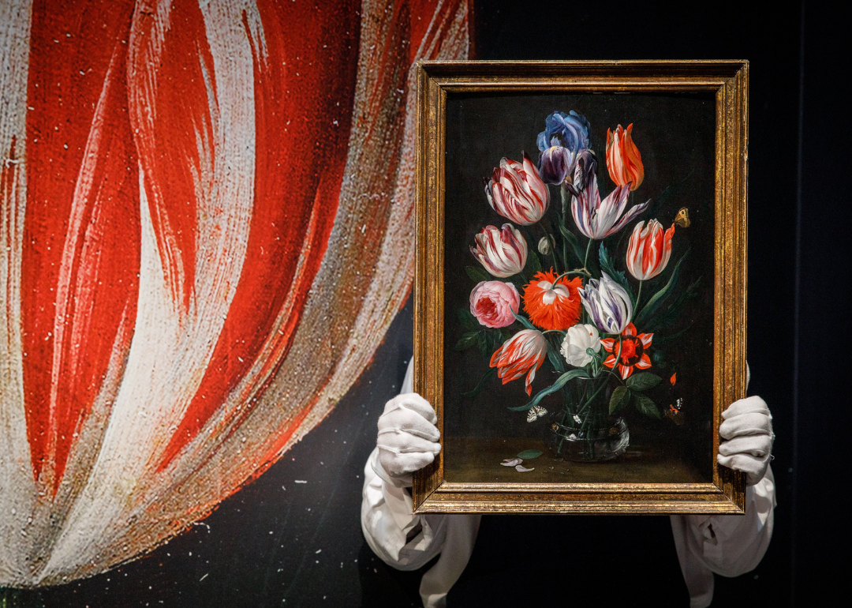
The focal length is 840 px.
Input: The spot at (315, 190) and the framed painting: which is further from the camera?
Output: the spot at (315, 190)
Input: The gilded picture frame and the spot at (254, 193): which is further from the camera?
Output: the spot at (254, 193)
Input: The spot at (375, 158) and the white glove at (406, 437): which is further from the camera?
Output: the spot at (375, 158)
